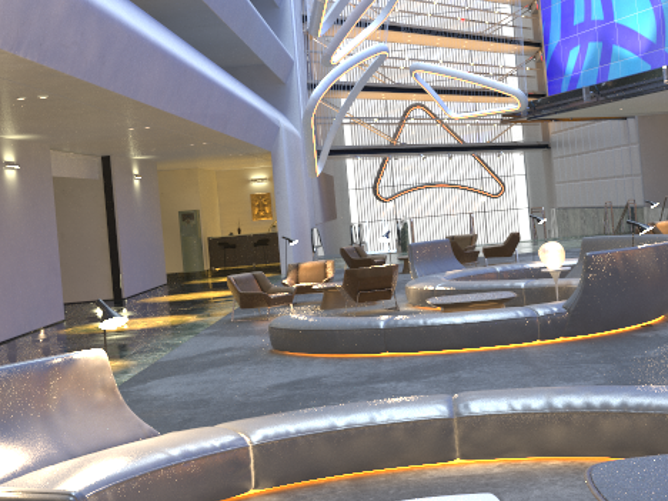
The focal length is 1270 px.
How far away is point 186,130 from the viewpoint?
2431 centimetres

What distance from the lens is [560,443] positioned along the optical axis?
26.4ft

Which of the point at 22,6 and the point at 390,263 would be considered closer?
the point at 22,6

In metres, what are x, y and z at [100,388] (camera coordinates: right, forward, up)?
(-1.46, 8.02, -0.86)

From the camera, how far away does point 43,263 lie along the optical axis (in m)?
23.9

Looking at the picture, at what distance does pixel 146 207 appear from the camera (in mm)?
33773

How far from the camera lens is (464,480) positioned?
7855mm

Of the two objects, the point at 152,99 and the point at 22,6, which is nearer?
the point at 22,6

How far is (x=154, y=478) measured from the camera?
7.36m

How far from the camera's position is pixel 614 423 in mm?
7839

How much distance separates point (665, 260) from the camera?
590 inches

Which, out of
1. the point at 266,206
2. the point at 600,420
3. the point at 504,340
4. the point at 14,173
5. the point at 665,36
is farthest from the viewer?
the point at 266,206

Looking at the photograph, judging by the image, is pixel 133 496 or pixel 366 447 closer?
pixel 133 496

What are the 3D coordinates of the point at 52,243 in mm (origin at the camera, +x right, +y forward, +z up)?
(-5405, 24536, 145)

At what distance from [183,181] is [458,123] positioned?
693 inches

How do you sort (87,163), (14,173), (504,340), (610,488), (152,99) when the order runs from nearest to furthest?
(610,488) < (504,340) < (152,99) < (14,173) < (87,163)

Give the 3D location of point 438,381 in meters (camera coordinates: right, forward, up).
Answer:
(1.01, 12.12, -1.25)

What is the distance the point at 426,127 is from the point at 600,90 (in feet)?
57.2

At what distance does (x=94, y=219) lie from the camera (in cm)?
3038

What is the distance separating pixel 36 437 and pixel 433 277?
558 inches

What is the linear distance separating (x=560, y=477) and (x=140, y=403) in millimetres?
5846

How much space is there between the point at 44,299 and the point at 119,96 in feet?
26.3

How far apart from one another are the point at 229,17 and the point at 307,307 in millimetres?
8393
